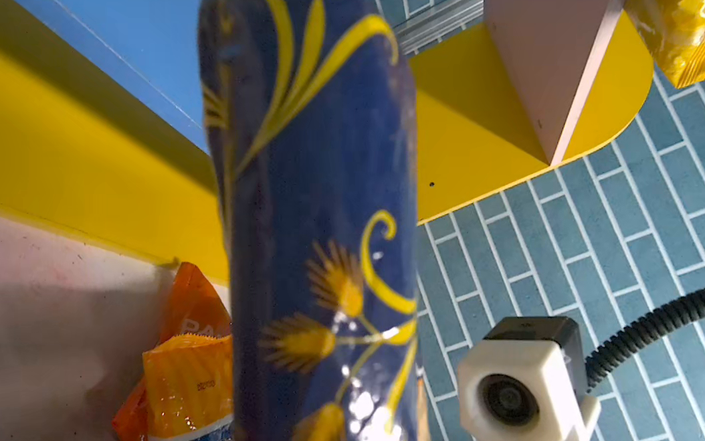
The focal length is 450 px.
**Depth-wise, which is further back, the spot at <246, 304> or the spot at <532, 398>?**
The spot at <532, 398>, I'd say.

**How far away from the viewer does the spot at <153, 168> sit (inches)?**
About 17.9 in.

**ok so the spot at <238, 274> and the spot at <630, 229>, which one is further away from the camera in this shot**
I think the spot at <630, 229>.

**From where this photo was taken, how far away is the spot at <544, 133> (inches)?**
Close to 20.5 in.

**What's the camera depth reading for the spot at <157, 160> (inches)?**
Close to 18.4 in.

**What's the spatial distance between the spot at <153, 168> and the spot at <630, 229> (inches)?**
Around 25.3 in.

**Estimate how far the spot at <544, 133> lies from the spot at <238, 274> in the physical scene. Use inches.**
20.5 in

